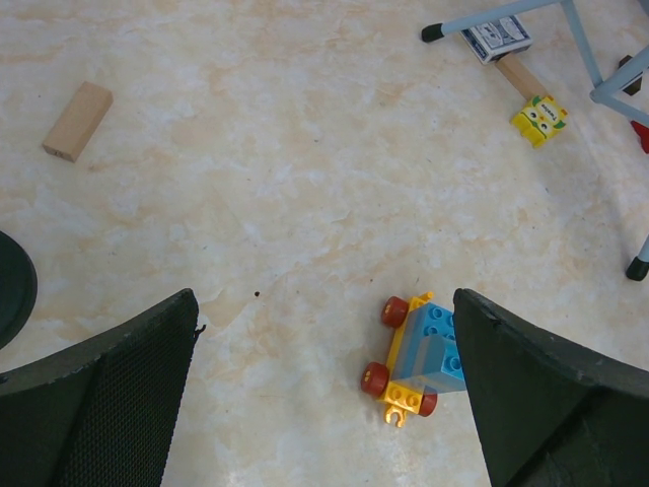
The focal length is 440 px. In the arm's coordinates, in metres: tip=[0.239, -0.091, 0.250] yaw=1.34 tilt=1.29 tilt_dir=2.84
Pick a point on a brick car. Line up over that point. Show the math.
Brick car: at (417, 355)
Where the gripper would land: (252, 378)
Gap right in the image ≈ 0.117 m
Gap up in the image ≈ 0.013 m
Image right, in the arm's axes = (cos(yaw), sin(yaw)) = (cos(1.34), sin(1.34)) = (0.229, 0.973)
Image up, in the arm's axes = (-sin(yaw), cos(yaw)) = (-0.973, 0.229)
Move = gap right · image right + gap up · image up = 0.117 · (0.229, 0.973) + 0.013 · (-0.973, 0.229) = (0.014, 0.117) m
New position = tip + move = (0.239, -0.091) + (0.014, 0.117) = (0.253, 0.026) m
Length of the move = √(0.014² + 0.117²) = 0.118 m
Lined up before the move (within 0.02 m)? 0.118 ≥ 0.02, so no
